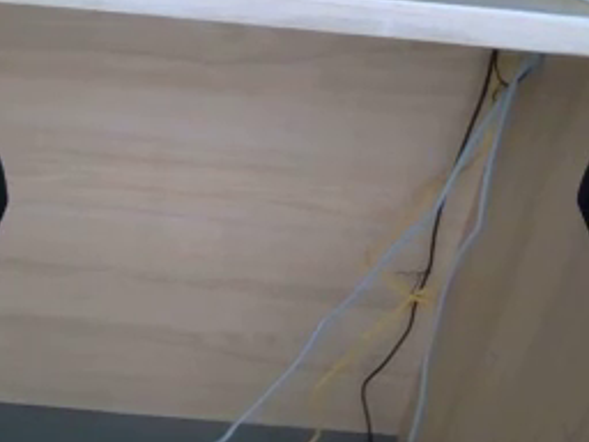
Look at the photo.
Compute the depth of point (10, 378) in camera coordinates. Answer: 115.9 cm
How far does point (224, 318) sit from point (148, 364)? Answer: 15.9 cm
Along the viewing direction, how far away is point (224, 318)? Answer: 105.8 cm
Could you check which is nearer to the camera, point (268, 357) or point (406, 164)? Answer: point (406, 164)
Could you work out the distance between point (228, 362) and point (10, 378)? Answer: 35.2 cm
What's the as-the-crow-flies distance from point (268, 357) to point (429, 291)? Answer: 26.7 cm
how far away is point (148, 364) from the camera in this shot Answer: 112.5 cm
